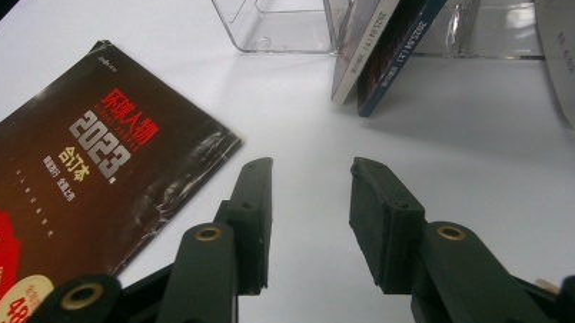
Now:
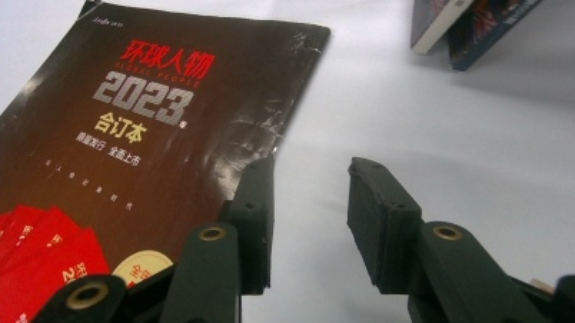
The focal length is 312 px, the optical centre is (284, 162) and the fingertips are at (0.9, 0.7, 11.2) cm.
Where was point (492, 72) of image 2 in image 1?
[390, 118]
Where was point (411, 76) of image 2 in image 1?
[332, 121]
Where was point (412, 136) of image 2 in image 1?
[331, 167]
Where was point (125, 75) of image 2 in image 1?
[96, 118]
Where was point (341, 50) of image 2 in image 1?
[283, 101]
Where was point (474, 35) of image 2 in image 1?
[368, 92]
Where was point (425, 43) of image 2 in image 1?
[340, 96]
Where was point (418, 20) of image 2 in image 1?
[335, 80]
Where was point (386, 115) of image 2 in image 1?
[313, 151]
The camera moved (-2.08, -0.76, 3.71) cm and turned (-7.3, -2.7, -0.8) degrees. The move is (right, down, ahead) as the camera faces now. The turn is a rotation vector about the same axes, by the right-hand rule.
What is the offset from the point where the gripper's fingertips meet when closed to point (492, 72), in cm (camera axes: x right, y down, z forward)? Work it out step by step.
Same point in image 1: (390, 118)
Lens distortion: small
With the camera's turn undone = (390, 118) rotated by (7.3, 2.7, 0.8) degrees = (411, 77)
Shift in x = 411 − 492 = -81 px
Pixels from centre = 411 − 284 = 127 px
Depth = (focal length × move right − pixels from centre × move ahead) / shift = (312 × (-2.08) − 127 × 3.71) / (-81) = (-648.96 − 471.17) / (-81) = -1120.13 / (-81) = 13.8 cm
Right of the camera = (x − centre x) × depth / focal length = (492 − 284) × 13.8 / 312 = 9.2 cm
Down from the camera = (y − centre y) × depth / focal length = (72 − 162) × 13.8 / 312 = -4.0 cm
Offset = (right, down, depth) − fingertips = (9.2, -4.0, 13.8) − (0.9, 0.7, 11.2) = (8.3, -4.7, 2.6) cm
Is that point where the fingertips would close? no
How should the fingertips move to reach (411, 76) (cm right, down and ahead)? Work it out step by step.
Same point in image 1: (332, 121)
Lens distortion: small
With the camera's turn undone = (332, 121) rotated by (7.3, 2.7, 0.8) degrees = (349, 80)
Shift in x = 349 − 411 = -62 px
Pixels from centre = 349 − 284 = 65 px
Depth = (focal length × move right − pixels from centre × move ahead) / shift = (312 × (-2.08) − 65 × 3.71) / (-62) = (-648.96 − 241.15) / (-62) = -890.11 / (-62) = 14.4 cm
Right of the camera = (x − centre x) × depth / focal length = (411 − 284) × 14.4 / 312 = 5.9 cm
Down from the camera = (y − centre y) × depth / focal length = (76 − 162) × 14.4 / 312 = -4.0 cm
Offset = (right, down, depth) − fingertips = (5.9, -4.0, 14.4) − (0.9, 0.7, 11.2) = (5.0, -4.7, 3.2) cm
Is that point where the fingertips would close? no
